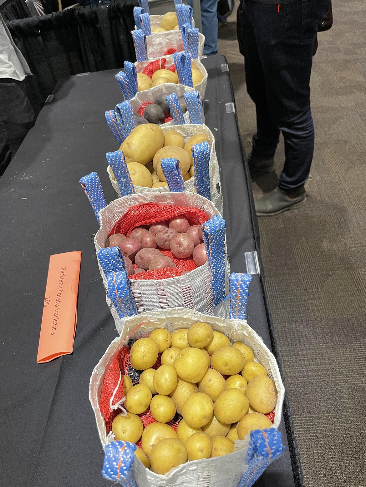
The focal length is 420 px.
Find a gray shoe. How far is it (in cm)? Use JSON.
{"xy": [277, 202], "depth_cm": 167.2}
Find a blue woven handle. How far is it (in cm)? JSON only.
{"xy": [216, 254], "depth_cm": 78.2}
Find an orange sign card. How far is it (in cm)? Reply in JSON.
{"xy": [59, 306], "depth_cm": 98.8}
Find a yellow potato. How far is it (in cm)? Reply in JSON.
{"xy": [143, 143], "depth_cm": 104.4}
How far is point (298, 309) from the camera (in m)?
1.38
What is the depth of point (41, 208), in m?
1.26
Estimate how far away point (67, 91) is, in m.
1.75
